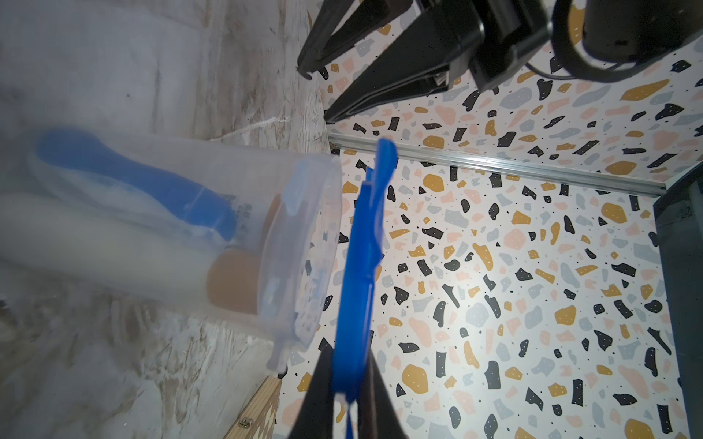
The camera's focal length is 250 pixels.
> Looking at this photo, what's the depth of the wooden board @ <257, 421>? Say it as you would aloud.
Thirty-nine centimetres
